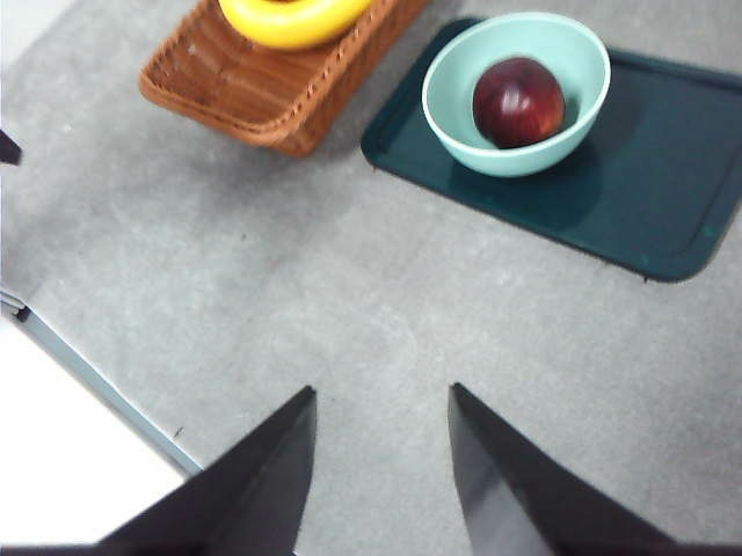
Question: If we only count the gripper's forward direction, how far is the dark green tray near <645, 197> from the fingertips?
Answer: 9.3 inches

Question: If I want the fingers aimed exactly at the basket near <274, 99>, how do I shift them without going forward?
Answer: 3.9 inches left / 2.0 inches up

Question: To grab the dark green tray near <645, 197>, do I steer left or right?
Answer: Right

